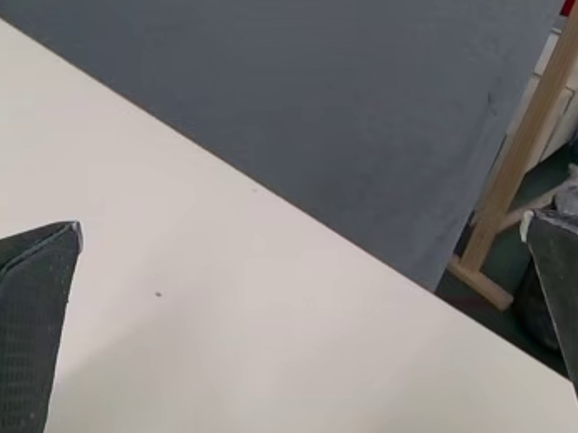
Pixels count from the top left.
which is nearer, the spot at pixel (x=570, y=228) or the spot at pixel (x=285, y=367)
=> The spot at pixel (x=570, y=228).
Give the depth of the spot at pixel (x=370, y=405) relative to the camera. Give it in centimeters. Round it. Write numbers in words.
=> Fifteen centimetres.
The spot at pixel (x=75, y=245) and the spot at pixel (x=285, y=367): distance? Give it in centimeters. Round it. Write numbers in words.
=> Seven centimetres.
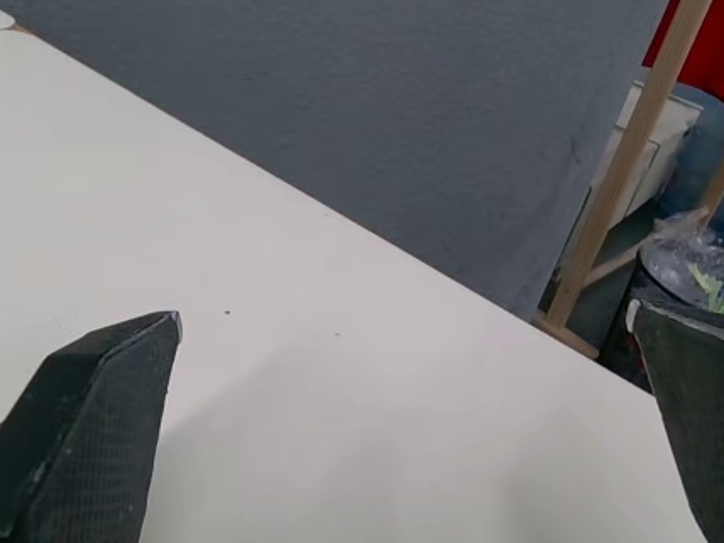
which is nearer, the spot at pixel (x=278, y=471) or the spot at pixel (x=675, y=354)
=> The spot at pixel (x=675, y=354).
Give the depth of the spot at pixel (x=122, y=403) relative to the camera. Give it in centimeters. Round it. Write numbers in words.
=> Eight centimetres.
The spot at pixel (x=675, y=354) and the spot at pixel (x=122, y=403): distance? Give it in centimeters. Round it. Write numbers in words.
=> Seven centimetres.
